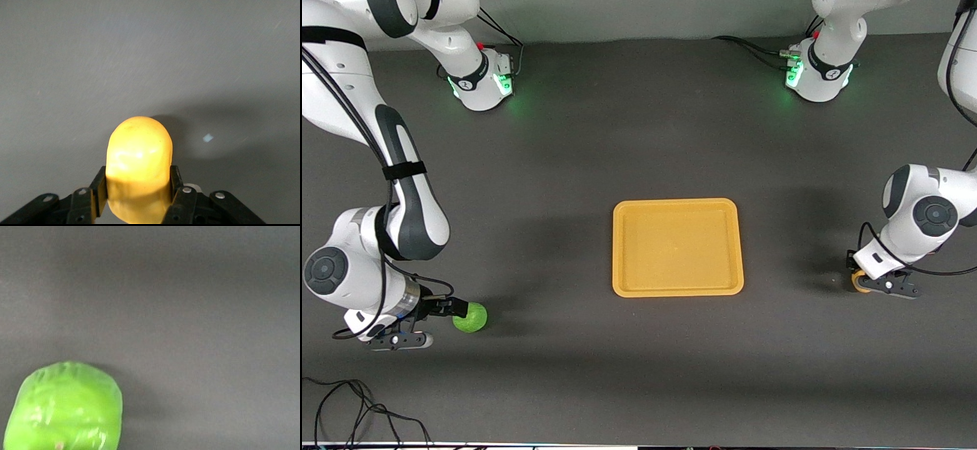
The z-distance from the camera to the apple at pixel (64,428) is 7.5 inches.
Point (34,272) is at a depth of 9.8 inches.
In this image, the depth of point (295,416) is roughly 11.1 inches.
